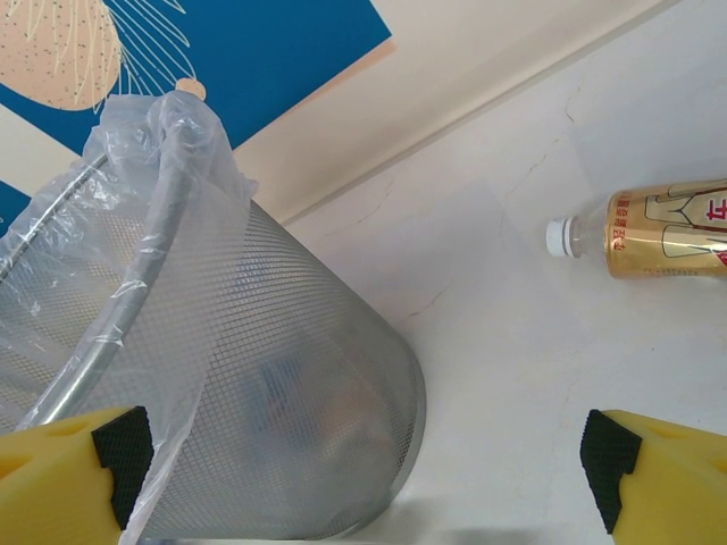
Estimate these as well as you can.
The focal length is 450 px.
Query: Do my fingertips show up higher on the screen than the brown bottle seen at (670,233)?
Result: no
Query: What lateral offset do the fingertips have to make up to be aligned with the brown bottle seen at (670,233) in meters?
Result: right 0.190 meters
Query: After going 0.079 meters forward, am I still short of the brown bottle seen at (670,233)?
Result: yes
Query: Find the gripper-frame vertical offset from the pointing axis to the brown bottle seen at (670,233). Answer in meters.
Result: down 0.030 meters
